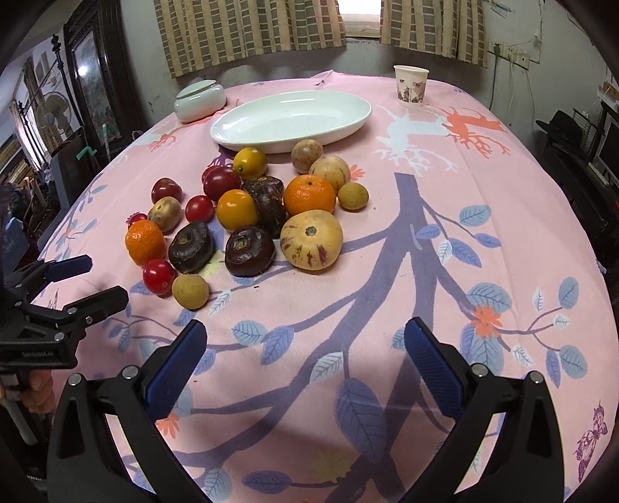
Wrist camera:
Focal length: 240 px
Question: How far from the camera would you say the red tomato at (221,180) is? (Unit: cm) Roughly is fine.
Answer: The camera is separated from the red tomato at (221,180) by 22 centimeters.

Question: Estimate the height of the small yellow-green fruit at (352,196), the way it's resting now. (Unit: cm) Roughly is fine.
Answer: As it sits, the small yellow-green fruit at (352,196) is 2 centimeters tall.

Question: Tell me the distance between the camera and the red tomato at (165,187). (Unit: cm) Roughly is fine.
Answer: The depth of the red tomato at (165,187) is 24 centimeters.

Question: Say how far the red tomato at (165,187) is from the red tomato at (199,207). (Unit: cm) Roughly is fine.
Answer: The distance of the red tomato at (165,187) from the red tomato at (199,207) is about 7 centimeters.

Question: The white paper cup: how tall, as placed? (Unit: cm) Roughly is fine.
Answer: In this pose, the height of the white paper cup is 9 centimeters.

